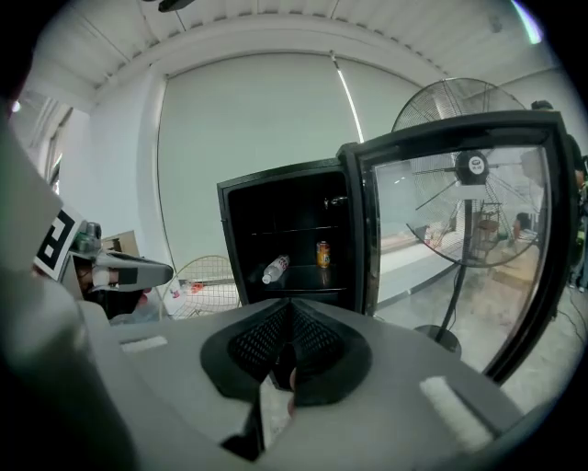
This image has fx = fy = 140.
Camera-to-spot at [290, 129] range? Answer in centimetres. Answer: approximately 89.8 cm
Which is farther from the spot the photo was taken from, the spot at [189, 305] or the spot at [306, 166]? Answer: the spot at [189, 305]
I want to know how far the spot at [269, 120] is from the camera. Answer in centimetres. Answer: approximately 87.1 cm
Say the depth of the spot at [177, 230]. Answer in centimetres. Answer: approximately 93.6 cm
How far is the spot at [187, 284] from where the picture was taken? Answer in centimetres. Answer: approximately 101.8 cm
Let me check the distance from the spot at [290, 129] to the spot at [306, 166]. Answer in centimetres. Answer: approximately 87.2 cm
